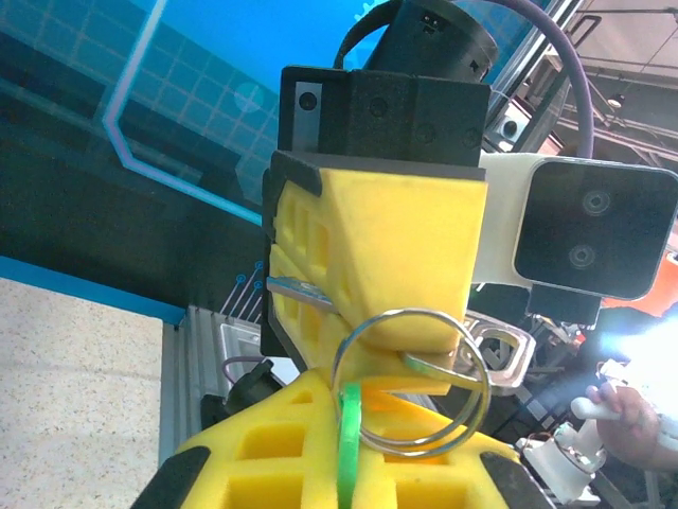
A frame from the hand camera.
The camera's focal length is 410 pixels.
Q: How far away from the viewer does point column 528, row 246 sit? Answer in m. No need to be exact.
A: 0.14m
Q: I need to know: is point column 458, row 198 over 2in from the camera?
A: yes
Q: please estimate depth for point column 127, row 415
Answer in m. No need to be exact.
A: 0.50m
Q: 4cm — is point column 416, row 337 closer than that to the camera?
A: no
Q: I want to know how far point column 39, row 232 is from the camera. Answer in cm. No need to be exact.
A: 61cm
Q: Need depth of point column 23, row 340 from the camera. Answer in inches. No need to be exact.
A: 20in
